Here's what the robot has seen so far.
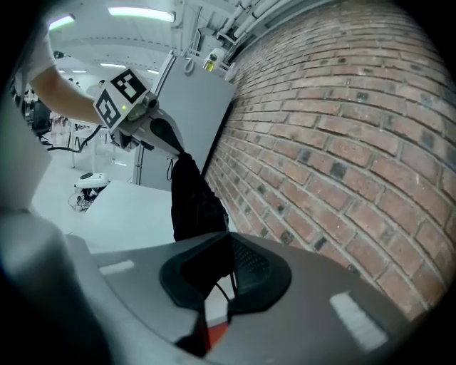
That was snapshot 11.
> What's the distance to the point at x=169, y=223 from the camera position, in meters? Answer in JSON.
{"value_m": 0.352}
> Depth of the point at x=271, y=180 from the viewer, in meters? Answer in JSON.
{"value_m": 0.382}
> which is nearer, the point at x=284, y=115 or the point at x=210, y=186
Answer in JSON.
{"value": "point at x=284, y=115"}
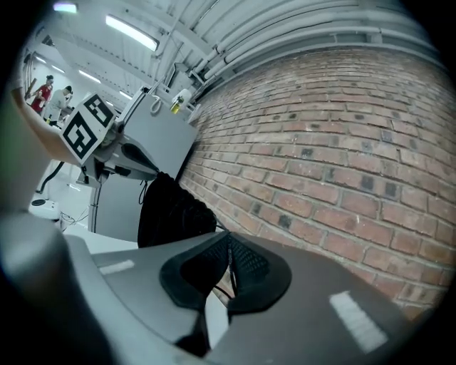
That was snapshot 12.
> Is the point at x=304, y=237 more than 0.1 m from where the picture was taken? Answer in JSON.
{"value": true}
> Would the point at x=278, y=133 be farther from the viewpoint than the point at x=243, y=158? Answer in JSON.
{"value": false}
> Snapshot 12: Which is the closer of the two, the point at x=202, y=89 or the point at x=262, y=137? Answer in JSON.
{"value": "point at x=262, y=137"}
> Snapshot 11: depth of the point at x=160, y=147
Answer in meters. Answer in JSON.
{"value_m": 0.177}
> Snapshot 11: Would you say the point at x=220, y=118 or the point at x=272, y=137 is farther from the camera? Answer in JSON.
{"value": "point at x=220, y=118"}
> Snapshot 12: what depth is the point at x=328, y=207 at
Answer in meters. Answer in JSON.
{"value_m": 0.223}
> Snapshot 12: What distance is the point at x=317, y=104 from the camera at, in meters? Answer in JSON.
{"value_m": 0.316}
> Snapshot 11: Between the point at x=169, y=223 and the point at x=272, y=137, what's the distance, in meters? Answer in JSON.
{"value_m": 0.521}
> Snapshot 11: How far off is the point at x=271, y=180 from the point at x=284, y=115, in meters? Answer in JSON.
{"value_m": 0.266}
